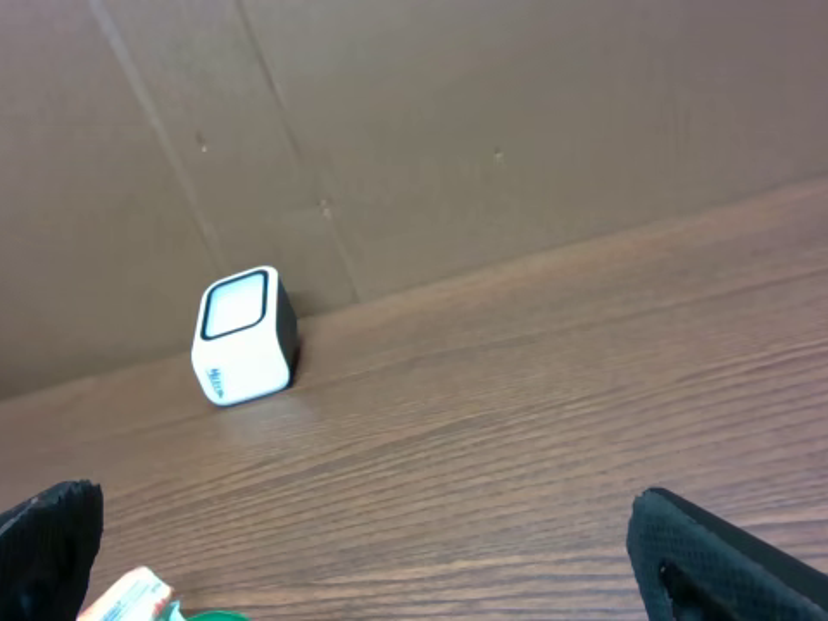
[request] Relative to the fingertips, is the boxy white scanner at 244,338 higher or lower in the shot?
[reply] The boxy white scanner at 244,338 is higher in the shot.
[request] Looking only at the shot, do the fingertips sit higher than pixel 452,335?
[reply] Nope.
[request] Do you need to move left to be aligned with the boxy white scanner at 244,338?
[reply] Yep.
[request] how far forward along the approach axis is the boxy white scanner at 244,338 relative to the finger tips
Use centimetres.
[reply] I'd say 39 centimetres.
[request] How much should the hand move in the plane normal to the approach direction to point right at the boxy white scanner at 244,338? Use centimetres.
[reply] You'd move 11 centimetres left and 17 centimetres down.
